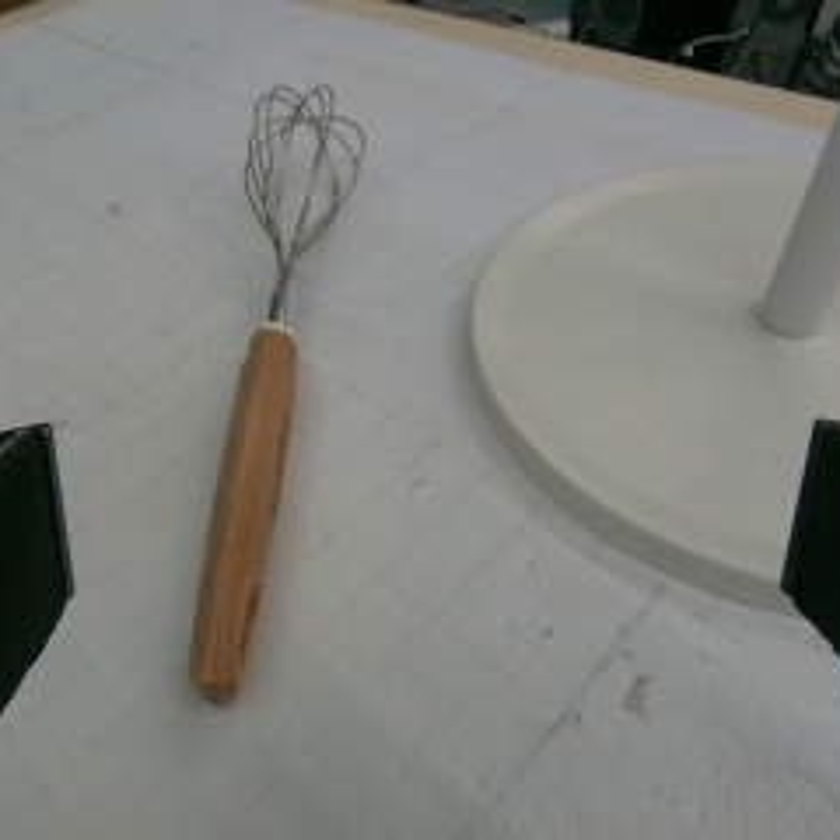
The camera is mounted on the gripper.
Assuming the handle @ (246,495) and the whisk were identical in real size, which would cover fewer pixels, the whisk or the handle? the whisk
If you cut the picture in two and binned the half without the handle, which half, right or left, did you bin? right
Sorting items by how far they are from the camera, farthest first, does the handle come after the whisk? yes
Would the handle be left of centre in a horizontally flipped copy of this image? no
